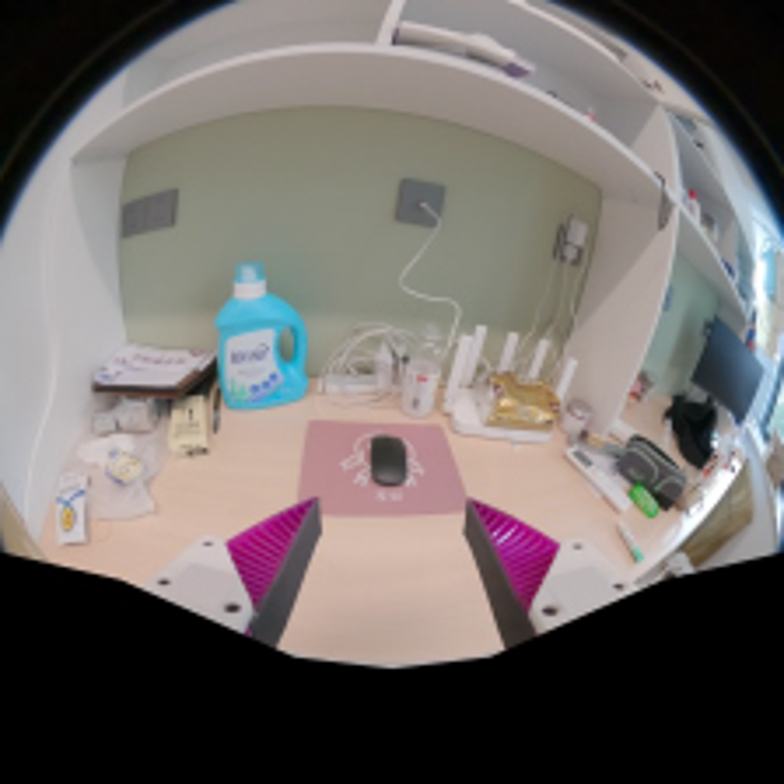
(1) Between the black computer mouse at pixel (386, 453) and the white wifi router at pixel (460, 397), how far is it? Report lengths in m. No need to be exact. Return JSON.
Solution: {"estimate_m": 0.23}
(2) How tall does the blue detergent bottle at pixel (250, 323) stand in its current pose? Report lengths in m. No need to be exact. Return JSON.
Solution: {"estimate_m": 0.26}
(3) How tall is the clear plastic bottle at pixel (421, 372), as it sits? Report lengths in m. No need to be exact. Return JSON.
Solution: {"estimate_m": 0.18}
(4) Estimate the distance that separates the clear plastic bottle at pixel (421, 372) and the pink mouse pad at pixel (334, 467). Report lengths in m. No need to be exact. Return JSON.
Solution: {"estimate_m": 0.23}
